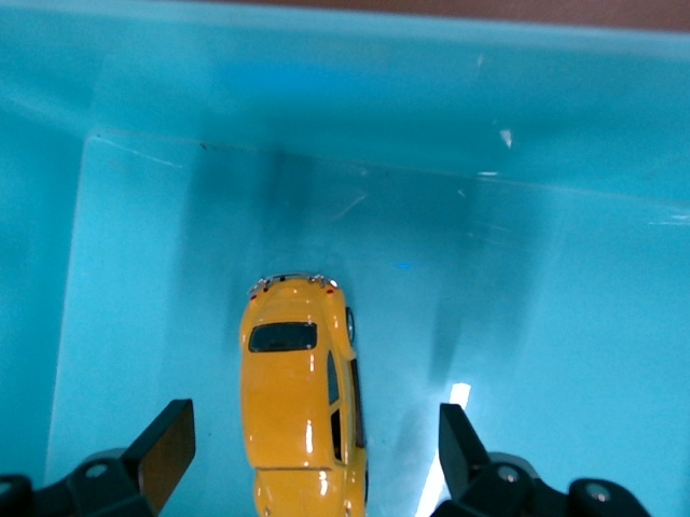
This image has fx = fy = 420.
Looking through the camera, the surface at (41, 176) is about 184 mm away.
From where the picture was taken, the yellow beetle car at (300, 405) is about 148 mm away.
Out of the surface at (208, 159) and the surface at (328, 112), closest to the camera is the surface at (328, 112).
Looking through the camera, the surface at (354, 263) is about 182 mm away.
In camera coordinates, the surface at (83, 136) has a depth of 197 mm.
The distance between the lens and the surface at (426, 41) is 89 mm.
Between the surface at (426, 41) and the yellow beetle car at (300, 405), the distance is 120 mm.
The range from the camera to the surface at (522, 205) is 169 mm.
